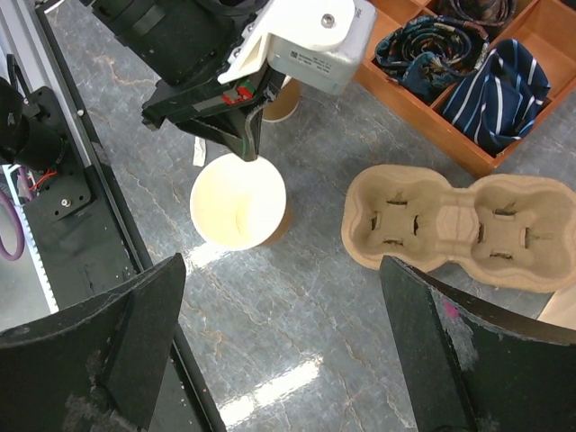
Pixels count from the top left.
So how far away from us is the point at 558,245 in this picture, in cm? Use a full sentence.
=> The scene depth at the point at 558,245 is 32.9 cm.
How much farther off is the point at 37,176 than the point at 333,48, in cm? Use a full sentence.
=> Along the optical axis, the point at 37,176 is offset behind the point at 333,48 by 33.0 cm.
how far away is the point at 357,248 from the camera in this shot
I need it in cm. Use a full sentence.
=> The point at 357,248 lies at roughly 34.8 cm from the camera.
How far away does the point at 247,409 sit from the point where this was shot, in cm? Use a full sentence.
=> The range from the camera to the point at 247,409 is 39.3 cm.
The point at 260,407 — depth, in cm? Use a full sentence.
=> The point at 260,407 appears at a camera distance of 39.1 cm.
